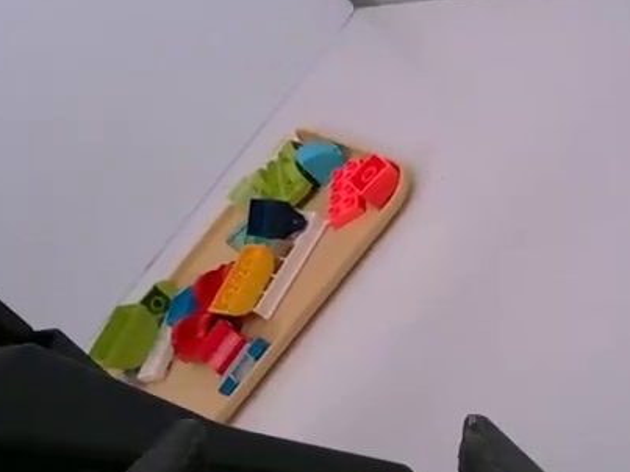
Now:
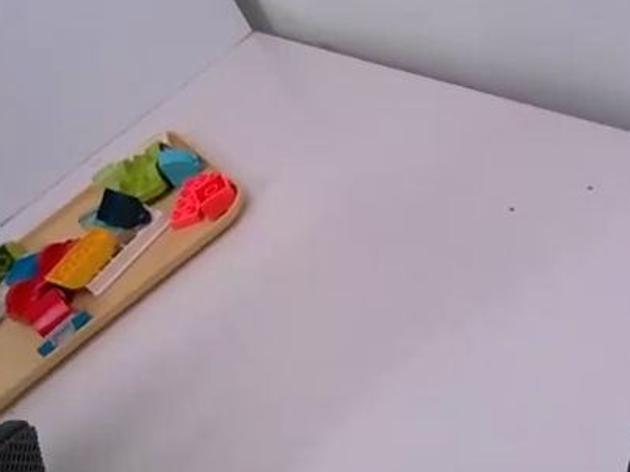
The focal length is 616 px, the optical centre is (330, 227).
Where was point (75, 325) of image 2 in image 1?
[254, 355]
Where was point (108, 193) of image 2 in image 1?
[255, 203]
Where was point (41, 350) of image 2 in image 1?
[223, 390]
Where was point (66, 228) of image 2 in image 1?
[216, 254]
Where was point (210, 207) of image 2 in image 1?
[372, 193]
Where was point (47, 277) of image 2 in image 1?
[210, 308]
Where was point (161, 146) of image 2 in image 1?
[294, 144]
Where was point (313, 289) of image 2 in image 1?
[539, 257]
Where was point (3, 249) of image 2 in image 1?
[156, 290]
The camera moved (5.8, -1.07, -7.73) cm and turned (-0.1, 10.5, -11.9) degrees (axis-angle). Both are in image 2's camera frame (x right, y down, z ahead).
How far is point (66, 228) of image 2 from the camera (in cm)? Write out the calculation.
Same point in image 1: (216, 254)
Lens distortion: small
Without the rotation = (216, 254) rotated by (0.1, -10.5, 11.9) degrees = (91, 217)
Disparity in x = 91 - 66 = 25 px
Pixels from centre = 91 - 330 = -239 px
Depth = (focal length · move right - pixels from centre · move ahead) / disparity = (616 · 5.8 - (-239) · (-7.73)) / 25 = (3572.8 - 1847.47) / 25 = 1725.33 / 25 = 69.0 cm
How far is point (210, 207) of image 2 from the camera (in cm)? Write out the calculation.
Same point in image 1: (372, 193)
Lens distortion: small
Without the rotation = (372, 193) rotated by (0.1, -10.5, 11.9) degrees = (266, 189)
Disparity in x = 266 - 210 = 56 px
Pixels from centre = 266 - 330 = -64 px
Depth = (focal length · move right - pixels from centre · move ahead) / disparity = (616 · 5.8 - (-64) · (-7.73)) / 56 = (3572.8 - 494.72) / 56 = 3078.08 / 56 = 55.0 cm
